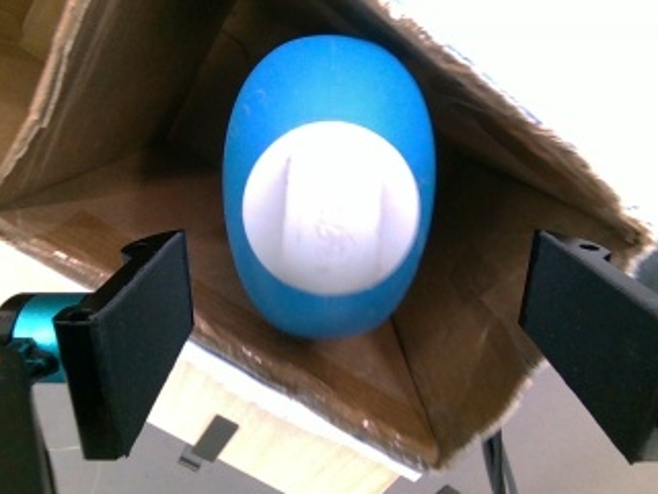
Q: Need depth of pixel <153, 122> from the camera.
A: 20.8 centimetres.
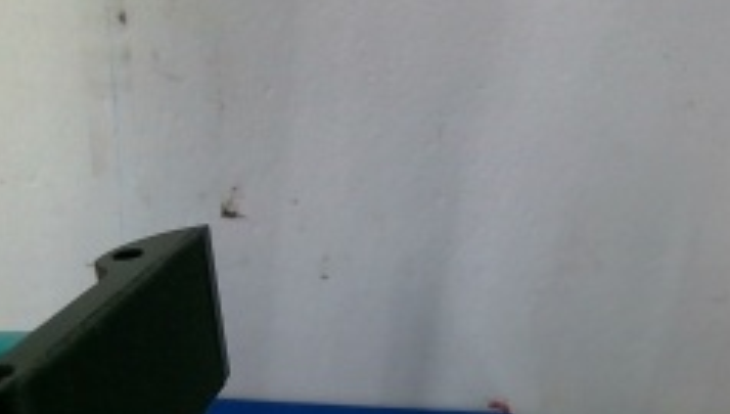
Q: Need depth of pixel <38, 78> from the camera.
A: 26.2 centimetres.
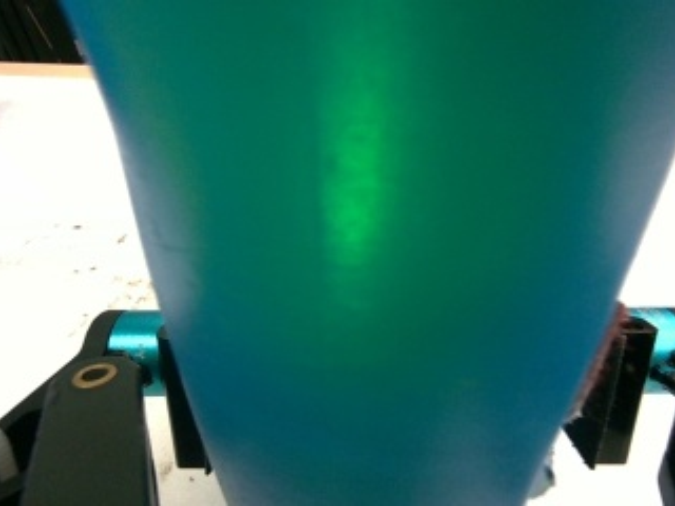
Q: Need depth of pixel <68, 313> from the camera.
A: 20.2 centimetres.
